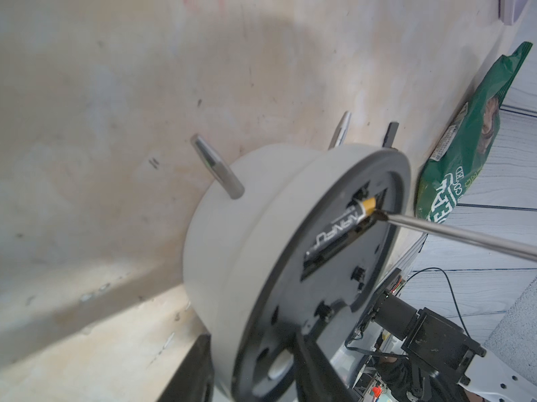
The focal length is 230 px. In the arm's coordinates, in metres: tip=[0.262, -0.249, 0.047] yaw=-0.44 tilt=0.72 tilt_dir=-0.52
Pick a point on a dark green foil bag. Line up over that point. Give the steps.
Dark green foil bag: pixel (455, 162)
Spot straight below the gripper: (203, 288)
Offset right in the image ≈ 0.372 m
Offset up in the image ≈ -0.008 m, ignoring height (the point only appears above the landing spot because of the viewpoint)
Image right, in the arm's axes = (cos(yaw), sin(yaw)) = (cos(-0.44), sin(-0.44)) = (0.905, -0.426)
Image up, in the arm's axes = (-sin(yaw), cos(yaw)) = (0.426, 0.905)
Move = offset right × image right + offset up × image up = 0.372 × (0.905, -0.426) + (-0.008) × (0.426, 0.905) = (0.333, -0.166) m
Goal = tip + move = (0.262, -0.249) + (0.333, -0.166) = (0.595, -0.415) m
Distance to move = √(0.333² + (-0.166)²) = 0.372 m
Already lined up (within 0.02 m)? 0.372 ≥ 0.02, so no
